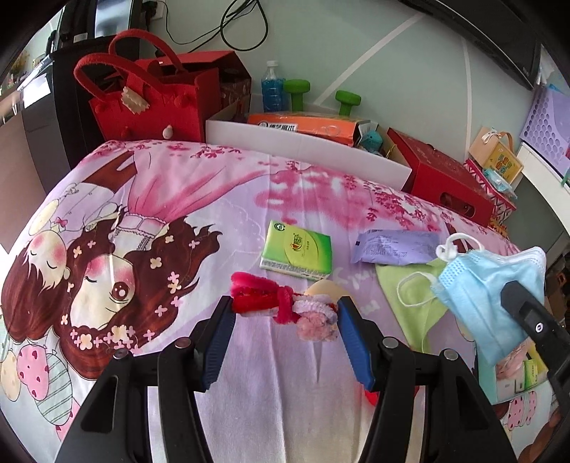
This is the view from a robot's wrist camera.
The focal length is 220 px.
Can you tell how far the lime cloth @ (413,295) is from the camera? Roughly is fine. About 182 mm from the camera.
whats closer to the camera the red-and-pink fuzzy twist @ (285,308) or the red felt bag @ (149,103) Closer: the red-and-pink fuzzy twist
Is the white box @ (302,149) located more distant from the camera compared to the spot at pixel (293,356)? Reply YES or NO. YES
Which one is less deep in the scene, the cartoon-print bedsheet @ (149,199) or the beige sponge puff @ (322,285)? The beige sponge puff, by the look of it.
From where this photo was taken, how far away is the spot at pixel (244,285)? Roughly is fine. 110 mm, roughly.
